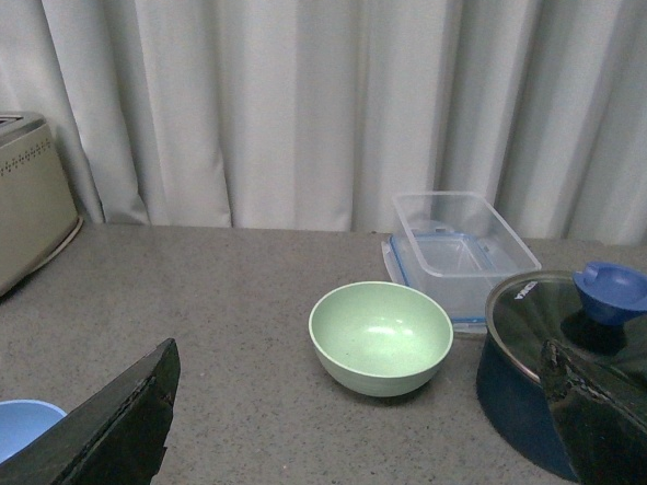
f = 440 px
How far away from the viewer does pixel x=288, y=39 sit (centimeters)? Tell me briefly.
Roughly 55.9 centimeters from the viewpoint.
What's the spatial distance between pixel x=267, y=404 and pixel x=488, y=160 (centimeters)? Tell me briefly.
approx 45.9 centimeters
Can you estimate how far pixel x=288, y=39 is from pixel x=252, y=215 (centimeters)? Tell me briefly.
Straight line: 26.7 centimeters.
Camera distance of pixel x=161, y=391 (centimeters)? Tell me briefly.
Estimated at 8.8 centimeters.
Range to pixel x=165, y=470 (centimeters)? Tell me briefly.
Maybe 34.3 centimeters.
